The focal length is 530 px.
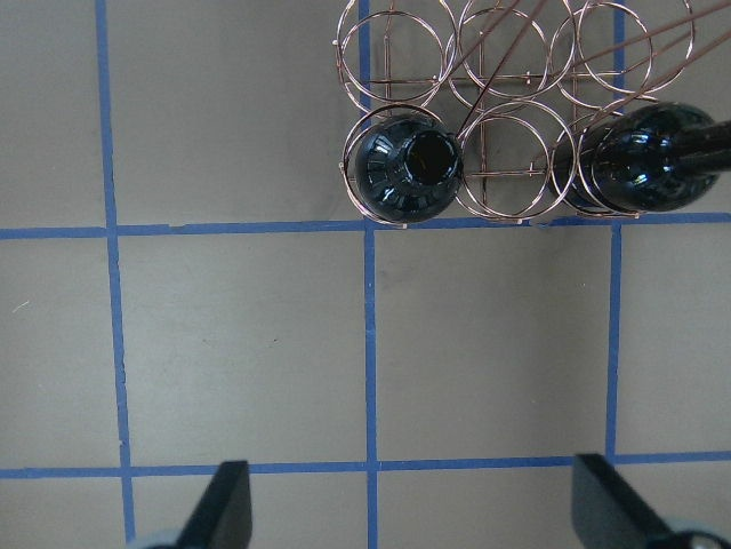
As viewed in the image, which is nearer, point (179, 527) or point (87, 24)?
point (87, 24)

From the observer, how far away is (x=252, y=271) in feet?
1.668

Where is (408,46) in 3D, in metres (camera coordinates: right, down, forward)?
(0.033, -0.209, 0.490)

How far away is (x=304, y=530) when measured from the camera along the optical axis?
535mm

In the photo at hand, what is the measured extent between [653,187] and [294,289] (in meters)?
0.318

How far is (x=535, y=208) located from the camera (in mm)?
505

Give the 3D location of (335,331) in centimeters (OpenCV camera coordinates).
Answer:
(-3.6, 5.9, 51.5)

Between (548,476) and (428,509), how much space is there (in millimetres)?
126

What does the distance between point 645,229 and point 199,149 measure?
434 millimetres

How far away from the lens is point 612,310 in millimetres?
516

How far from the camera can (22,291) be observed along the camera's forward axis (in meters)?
0.508

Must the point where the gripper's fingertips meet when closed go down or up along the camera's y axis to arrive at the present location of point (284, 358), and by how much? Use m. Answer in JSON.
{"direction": "down", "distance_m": 0.026}

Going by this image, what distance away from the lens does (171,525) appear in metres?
0.533

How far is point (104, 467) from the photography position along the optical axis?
526mm

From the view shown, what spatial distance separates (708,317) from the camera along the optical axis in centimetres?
51.8

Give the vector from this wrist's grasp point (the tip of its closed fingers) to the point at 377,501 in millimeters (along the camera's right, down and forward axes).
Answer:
(-6, 173, 373)

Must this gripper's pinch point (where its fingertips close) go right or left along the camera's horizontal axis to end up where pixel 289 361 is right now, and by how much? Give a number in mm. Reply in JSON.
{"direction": "left", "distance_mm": 92}

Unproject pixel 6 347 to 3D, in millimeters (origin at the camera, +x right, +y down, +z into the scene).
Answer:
(-358, 74, 513)

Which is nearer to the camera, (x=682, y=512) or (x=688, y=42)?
(x=688, y=42)

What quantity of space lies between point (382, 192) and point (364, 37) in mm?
228

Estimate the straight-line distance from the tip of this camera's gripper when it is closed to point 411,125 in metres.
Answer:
0.231

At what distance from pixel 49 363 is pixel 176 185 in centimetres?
21.5

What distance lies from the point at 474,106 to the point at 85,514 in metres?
0.551

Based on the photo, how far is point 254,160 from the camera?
49.8cm

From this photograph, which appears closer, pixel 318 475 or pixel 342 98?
pixel 342 98
